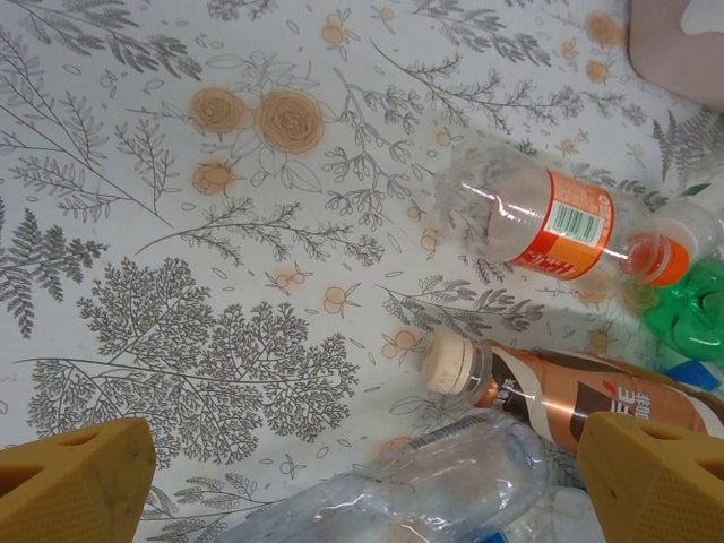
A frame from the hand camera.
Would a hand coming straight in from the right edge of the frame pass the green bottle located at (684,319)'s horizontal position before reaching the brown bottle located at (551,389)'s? Yes.
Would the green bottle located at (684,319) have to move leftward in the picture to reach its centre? Yes.
